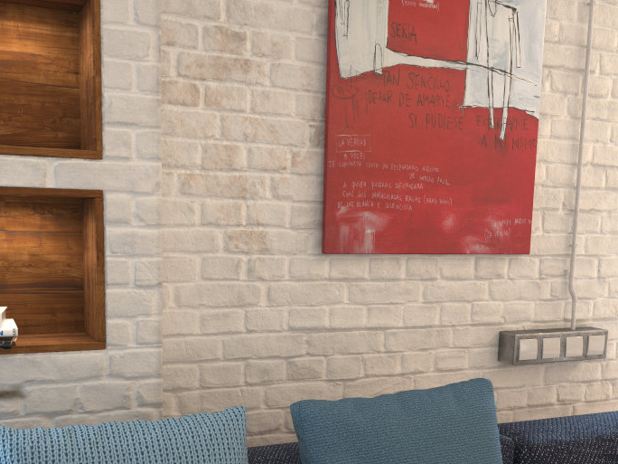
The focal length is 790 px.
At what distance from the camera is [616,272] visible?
278cm

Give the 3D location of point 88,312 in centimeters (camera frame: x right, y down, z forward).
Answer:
(-54, 20, 193)

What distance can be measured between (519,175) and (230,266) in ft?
3.25

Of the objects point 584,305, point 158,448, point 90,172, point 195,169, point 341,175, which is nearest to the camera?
point 158,448

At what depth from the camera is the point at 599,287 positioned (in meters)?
2.75

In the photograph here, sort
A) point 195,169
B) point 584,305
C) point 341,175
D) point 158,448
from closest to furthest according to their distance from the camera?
point 158,448 → point 195,169 → point 341,175 → point 584,305

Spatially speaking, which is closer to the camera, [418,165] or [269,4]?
[269,4]

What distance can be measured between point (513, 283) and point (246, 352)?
95 centimetres

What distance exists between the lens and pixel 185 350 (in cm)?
211

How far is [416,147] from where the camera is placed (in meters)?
2.37

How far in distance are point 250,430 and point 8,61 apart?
1.14 metres

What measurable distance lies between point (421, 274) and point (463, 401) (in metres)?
0.64

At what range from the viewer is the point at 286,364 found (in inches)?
88.2

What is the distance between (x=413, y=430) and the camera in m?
1.75

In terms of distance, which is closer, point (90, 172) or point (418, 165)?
point (90, 172)

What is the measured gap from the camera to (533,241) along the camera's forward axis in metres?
2.62

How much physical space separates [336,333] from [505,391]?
68 centimetres

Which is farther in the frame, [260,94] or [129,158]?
[260,94]

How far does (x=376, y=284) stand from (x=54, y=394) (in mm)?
1002

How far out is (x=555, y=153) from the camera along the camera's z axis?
264 centimetres

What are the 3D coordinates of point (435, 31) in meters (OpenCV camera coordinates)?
(0.36, -0.57, 2.39)

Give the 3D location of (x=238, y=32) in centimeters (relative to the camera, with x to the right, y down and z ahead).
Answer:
(-18, -52, 216)

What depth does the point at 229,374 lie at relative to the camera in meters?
2.17
